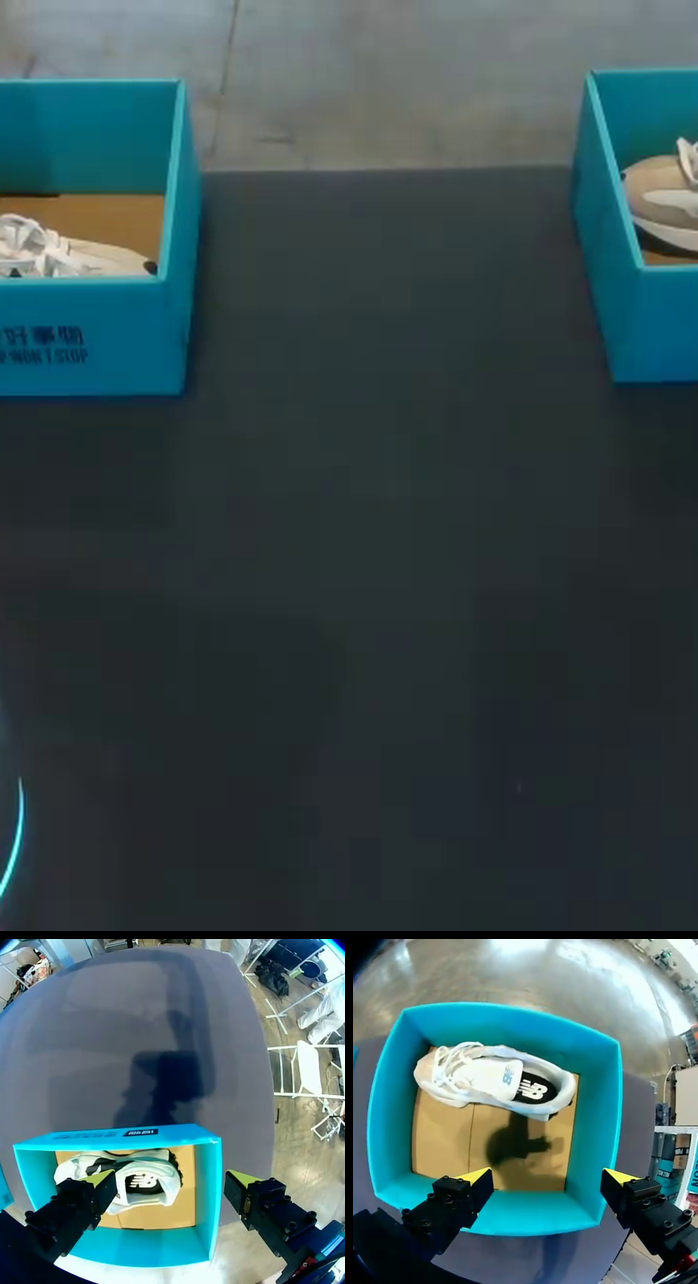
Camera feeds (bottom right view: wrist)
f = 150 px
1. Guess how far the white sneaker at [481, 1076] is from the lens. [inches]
Somewhere near 8.3 inches.
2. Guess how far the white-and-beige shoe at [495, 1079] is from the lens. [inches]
Somewhere near 8.2 inches.
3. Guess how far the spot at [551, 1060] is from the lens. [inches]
Somewhere near 11.5 inches.
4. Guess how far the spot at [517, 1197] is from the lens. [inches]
Somewhere near 10.2 inches.
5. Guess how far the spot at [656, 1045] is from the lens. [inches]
Somewhere near 56.9 inches.
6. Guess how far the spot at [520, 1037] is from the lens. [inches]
Somewhere near 9.1 inches.
